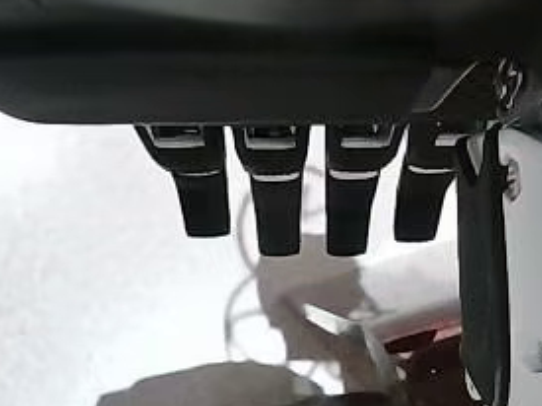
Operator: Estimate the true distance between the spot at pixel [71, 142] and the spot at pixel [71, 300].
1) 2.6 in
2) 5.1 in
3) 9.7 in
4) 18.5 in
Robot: 2
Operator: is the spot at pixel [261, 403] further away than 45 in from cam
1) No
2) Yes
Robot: 1
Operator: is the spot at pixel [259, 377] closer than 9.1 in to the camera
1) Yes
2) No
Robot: 2
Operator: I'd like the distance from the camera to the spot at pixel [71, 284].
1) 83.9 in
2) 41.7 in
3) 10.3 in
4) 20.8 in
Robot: 4
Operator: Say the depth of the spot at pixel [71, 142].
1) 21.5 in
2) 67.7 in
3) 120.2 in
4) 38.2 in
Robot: 1
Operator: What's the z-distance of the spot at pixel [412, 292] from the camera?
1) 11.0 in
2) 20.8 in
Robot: 2
